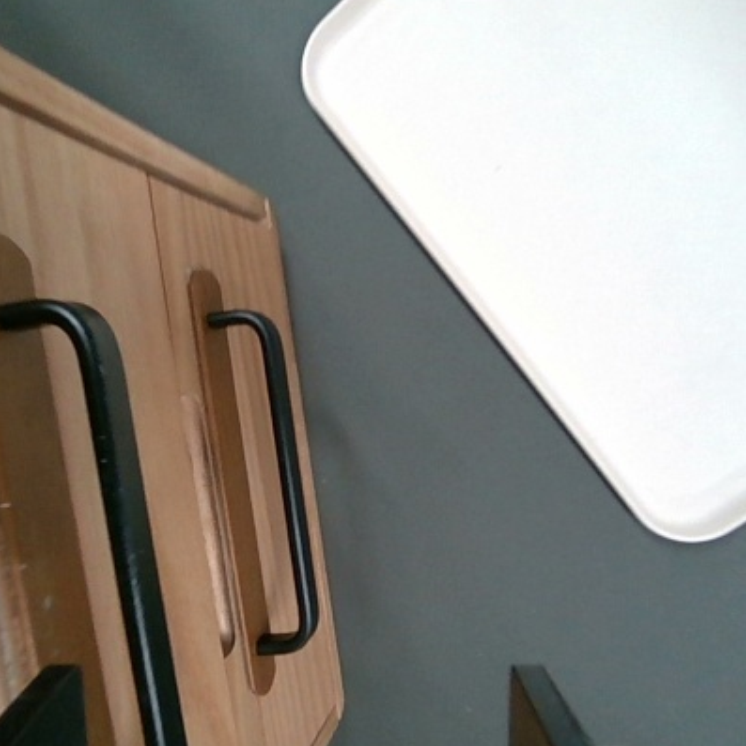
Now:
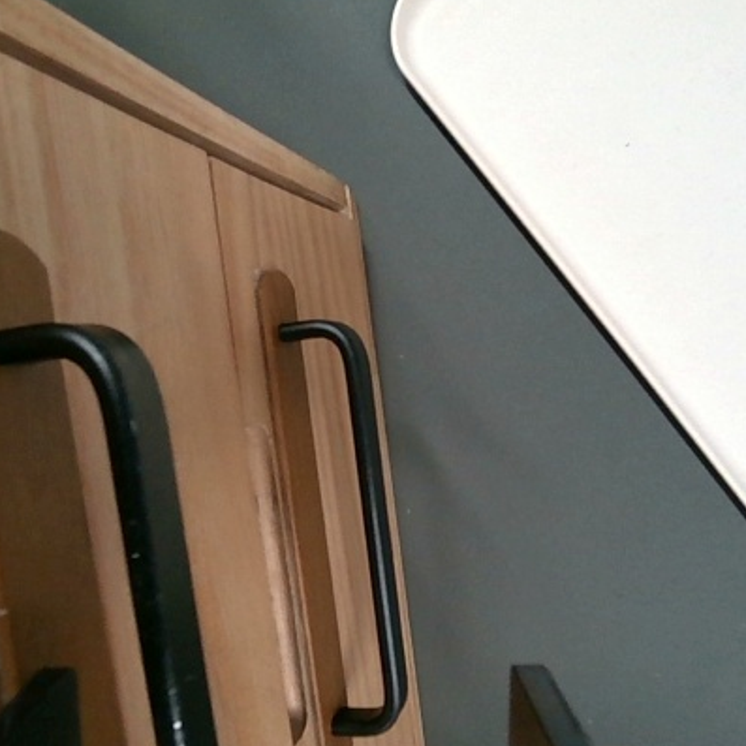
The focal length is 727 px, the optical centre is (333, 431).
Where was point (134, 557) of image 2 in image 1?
[103, 462]
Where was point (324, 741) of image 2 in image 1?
[250, 659]
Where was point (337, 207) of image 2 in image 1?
[257, 217]
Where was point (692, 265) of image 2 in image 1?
[551, 268]
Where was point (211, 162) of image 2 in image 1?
[149, 181]
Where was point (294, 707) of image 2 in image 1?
[224, 631]
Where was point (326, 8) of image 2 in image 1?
[245, 46]
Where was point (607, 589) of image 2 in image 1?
[491, 540]
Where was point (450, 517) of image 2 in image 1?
[359, 485]
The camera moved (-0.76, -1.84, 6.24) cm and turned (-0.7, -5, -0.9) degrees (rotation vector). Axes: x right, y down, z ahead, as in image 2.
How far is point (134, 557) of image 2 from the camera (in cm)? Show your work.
Same point in image 1: (103, 462)
Lens distortion: small
Corrected for the turn = (103, 462) rotated by (0.7, 5, 0.9) degrees = (171, 449)
Shift in y = 449 - 557 = -108 px
Pixels from centre = 449 - 431 = 18 px
Depth = (focal length · move down - pixels from centre · move ahead) / shift = (727 · (-1.84) - 18 · 6.24) / (-108) = (-1337.68 - 112.32) / (-108) = -1450 / (-108) = 13.4 cm
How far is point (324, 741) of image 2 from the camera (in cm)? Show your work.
Same point in image 1: (250, 659)
Lens distortion: small
Corrected for the turn = (250, 659) rotated by (0.7, 5, 0.9) degrees = (311, 647)
Shift in y = 647 - 741 = -94 px
Pixels from centre = 647 - 431 = 216 px
Depth = (focal length · move down - pixels from centre · move ahead) / shift = (727 · (-1.84) - 216 · 6.24) / (-94) = (-1337.68 - 1347.84) / (-94) = -2685.52 / (-94) = 28.6 cm
